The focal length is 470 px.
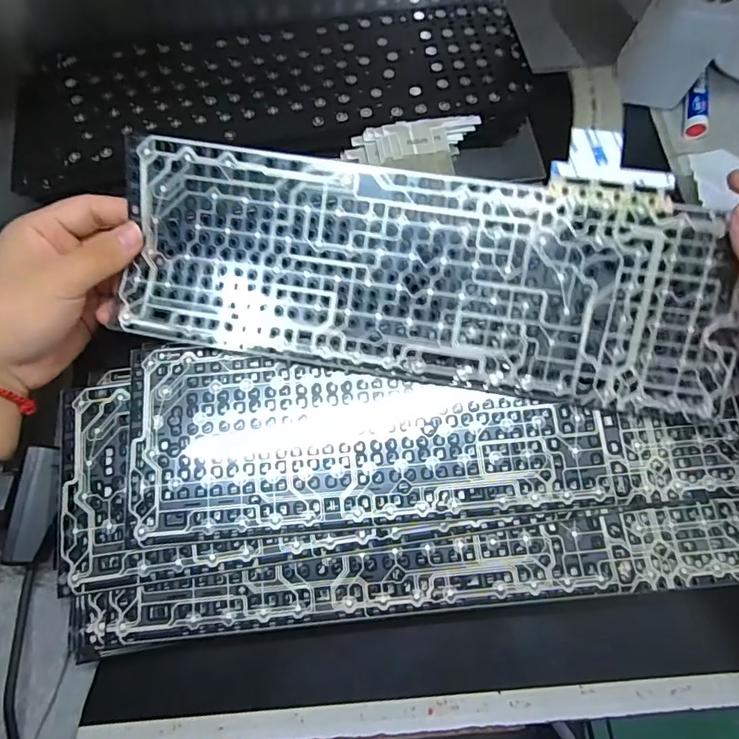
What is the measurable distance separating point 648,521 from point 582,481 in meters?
0.042

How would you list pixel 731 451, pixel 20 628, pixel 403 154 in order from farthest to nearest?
1. pixel 403 154
2. pixel 731 451
3. pixel 20 628

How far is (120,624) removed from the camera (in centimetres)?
24.3

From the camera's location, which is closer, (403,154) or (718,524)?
(718,524)

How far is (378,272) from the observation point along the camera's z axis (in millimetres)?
288

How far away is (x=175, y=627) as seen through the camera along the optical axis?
0.244 meters

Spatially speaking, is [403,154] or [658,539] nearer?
[658,539]

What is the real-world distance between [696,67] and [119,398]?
0.520m

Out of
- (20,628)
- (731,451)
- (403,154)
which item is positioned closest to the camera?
(20,628)

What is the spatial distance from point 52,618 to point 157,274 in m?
0.217

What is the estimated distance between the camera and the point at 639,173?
0.915 feet

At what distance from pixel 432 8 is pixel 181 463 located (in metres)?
0.434

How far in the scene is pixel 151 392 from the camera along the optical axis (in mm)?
283

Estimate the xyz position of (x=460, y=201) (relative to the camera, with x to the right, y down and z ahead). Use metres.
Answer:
(0.051, -0.096, 0.282)

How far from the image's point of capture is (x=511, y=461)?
0.282 meters

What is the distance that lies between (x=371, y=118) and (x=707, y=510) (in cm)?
35.4

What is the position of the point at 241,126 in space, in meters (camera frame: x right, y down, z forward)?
(-0.101, -0.189, 0.374)

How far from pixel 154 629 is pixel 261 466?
104 mm

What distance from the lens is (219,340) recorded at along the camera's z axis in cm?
28.8

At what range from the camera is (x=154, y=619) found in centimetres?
24.4

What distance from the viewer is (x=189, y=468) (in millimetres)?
270

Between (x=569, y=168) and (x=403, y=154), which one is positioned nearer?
(x=569, y=168)

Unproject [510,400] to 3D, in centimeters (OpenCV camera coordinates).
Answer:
(8.4, 2.0, 29.0)
